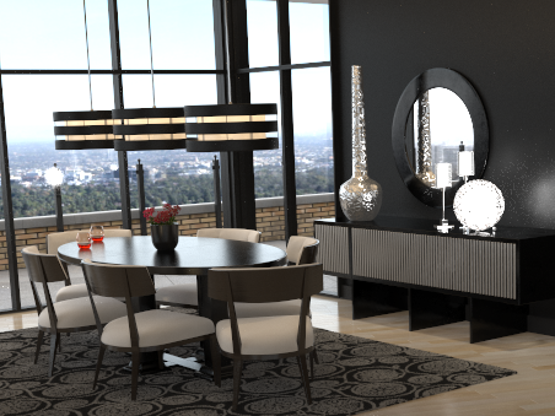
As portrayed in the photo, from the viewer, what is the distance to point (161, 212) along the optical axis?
23.2ft

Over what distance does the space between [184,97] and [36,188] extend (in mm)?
1689

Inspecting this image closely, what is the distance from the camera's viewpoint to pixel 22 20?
9492mm

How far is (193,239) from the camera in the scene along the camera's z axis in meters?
7.66

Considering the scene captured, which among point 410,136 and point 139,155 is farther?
point 139,155

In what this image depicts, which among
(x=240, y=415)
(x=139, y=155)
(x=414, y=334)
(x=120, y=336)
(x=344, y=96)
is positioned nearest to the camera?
(x=240, y=415)

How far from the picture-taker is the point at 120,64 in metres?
9.96

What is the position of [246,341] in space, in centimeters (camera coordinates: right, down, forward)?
(-17, 74, 596)

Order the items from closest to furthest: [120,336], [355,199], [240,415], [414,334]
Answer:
[240,415]
[120,336]
[414,334]
[355,199]

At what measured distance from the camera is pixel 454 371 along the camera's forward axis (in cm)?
658

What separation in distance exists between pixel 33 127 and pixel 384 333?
367 centimetres

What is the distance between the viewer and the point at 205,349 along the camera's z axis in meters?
6.73

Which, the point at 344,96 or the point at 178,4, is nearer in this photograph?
the point at 344,96

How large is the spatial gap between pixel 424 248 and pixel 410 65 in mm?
1650

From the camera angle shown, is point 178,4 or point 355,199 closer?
point 355,199

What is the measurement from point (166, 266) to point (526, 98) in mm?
2983

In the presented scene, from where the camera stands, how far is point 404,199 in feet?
28.9

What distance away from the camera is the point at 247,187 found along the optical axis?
34.9 feet

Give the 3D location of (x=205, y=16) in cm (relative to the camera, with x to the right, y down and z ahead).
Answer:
(-66, -178, 1048)

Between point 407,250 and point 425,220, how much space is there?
66cm

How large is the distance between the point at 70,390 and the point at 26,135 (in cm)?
357

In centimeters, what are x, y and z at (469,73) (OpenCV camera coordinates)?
(143, -100, 811)

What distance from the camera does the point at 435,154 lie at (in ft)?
27.7
